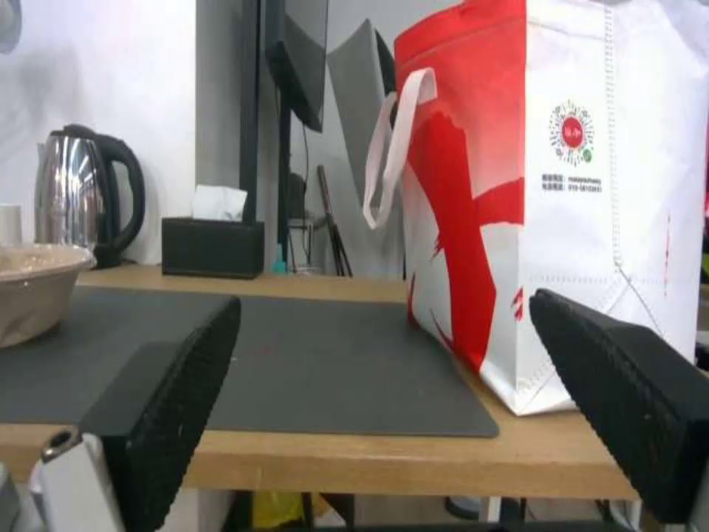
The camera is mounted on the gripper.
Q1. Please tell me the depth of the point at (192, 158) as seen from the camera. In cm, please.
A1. Approximately 89.4 cm.

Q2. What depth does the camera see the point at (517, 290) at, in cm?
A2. Approximately 30.9 cm.

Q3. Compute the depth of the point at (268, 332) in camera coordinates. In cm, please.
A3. Maybe 49.5 cm.

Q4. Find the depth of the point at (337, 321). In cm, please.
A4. About 56.4 cm.

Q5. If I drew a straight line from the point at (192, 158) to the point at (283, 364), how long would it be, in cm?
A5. About 65.4 cm.

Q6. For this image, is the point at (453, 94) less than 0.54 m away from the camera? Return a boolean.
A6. True

